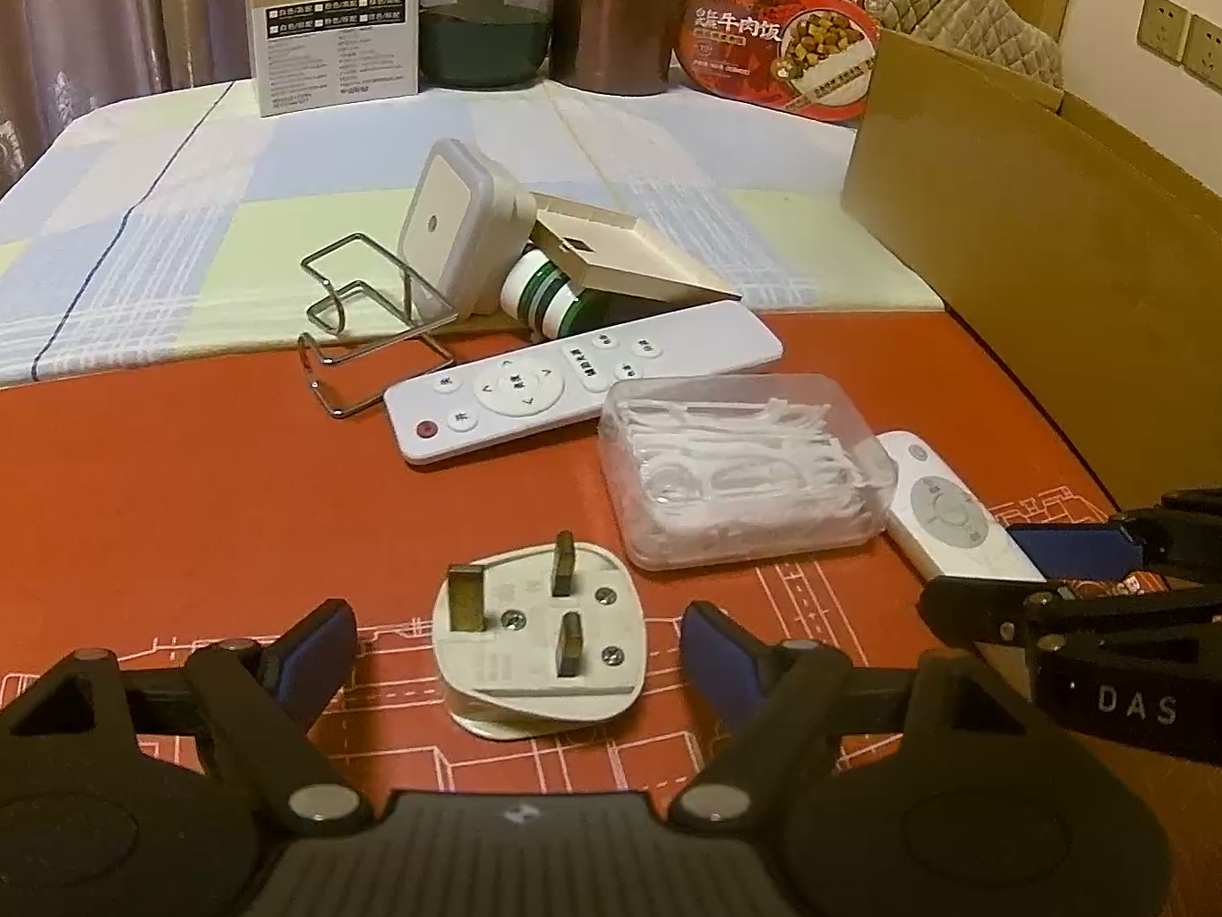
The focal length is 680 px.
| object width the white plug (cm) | 5 |
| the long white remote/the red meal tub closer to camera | long white remote |
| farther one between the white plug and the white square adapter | white square adapter |
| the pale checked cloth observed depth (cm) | 33 |
